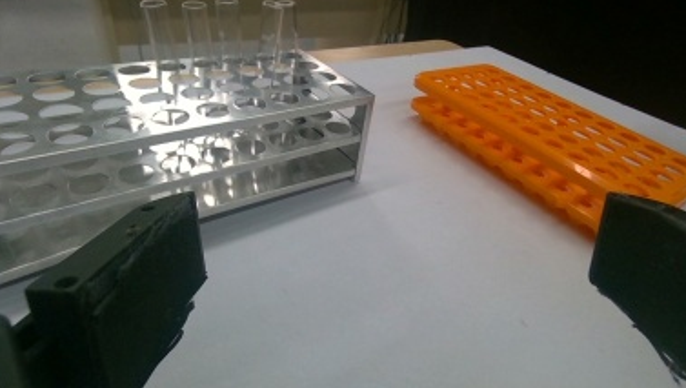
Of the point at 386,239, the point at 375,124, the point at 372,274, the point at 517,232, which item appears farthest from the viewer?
the point at 375,124

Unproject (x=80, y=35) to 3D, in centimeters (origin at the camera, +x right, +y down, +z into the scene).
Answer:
(-151.9, -92.0, 233.2)

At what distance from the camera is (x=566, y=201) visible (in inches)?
11.71

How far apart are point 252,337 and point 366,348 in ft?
0.192

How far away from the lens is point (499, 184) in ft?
1.132

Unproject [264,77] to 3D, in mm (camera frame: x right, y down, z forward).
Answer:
(-54, -81, 277)

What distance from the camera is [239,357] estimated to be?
19.0 cm

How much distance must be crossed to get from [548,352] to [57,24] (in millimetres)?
3084

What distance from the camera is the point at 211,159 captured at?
23.7 cm

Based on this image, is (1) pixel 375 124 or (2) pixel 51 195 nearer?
(2) pixel 51 195

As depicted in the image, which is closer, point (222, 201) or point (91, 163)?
point (91, 163)

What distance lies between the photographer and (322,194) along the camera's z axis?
0.992 ft

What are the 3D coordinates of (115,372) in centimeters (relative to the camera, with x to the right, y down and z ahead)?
(-3.5, 2.8, 6.1)

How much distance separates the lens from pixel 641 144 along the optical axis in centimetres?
33.5

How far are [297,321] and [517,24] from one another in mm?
1400

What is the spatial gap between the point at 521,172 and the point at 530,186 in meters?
0.014

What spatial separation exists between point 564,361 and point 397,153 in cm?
21.4

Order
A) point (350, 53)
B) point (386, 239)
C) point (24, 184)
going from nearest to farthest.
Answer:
point (24, 184), point (386, 239), point (350, 53)

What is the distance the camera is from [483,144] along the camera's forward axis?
1.163 feet

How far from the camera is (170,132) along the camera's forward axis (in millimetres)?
208

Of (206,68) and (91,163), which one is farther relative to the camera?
(206,68)

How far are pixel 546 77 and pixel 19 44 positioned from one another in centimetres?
259.6

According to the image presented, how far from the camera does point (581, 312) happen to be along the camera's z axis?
0.787 ft
